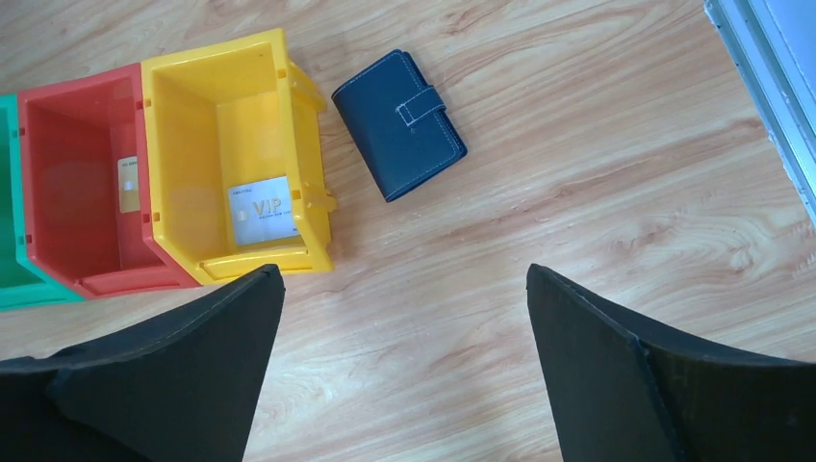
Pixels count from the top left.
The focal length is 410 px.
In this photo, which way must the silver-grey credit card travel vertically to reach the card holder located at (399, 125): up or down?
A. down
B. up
B.
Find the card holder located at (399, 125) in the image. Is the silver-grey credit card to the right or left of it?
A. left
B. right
A.
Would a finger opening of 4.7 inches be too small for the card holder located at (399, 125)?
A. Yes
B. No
B.
